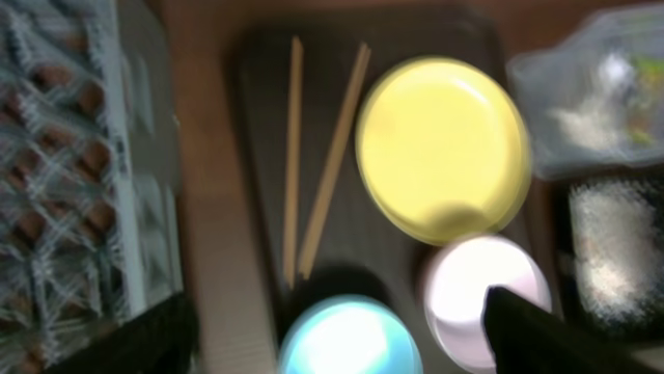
- How much space is there between your fingertips and the black tray at (369, 255) in cm?
- 25.4 centimeters
- In the wrist view, how should the gripper be shifted to sit in line with the light-blue bowl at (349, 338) in cm?
- 1.5 centimeters right / 20.6 centimeters down
- How much do the fingers need to go left or right to get in line with the yellow plate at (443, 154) in cm?
- 11.7 centimeters right
- Would the hand remain short of the dish rack at (90, 167) following a 33 centimeters forward move along its axis? Write 1 for yes and 0 for no.
- 0
- remaining fingertip advance to the light-blue bowl in cm?
- 16.1 centimeters
- Need to know: does aligning with the dish rack at (90, 167) require a leftward move of the jaws? Write 1 for yes and 0 for no.
- 1
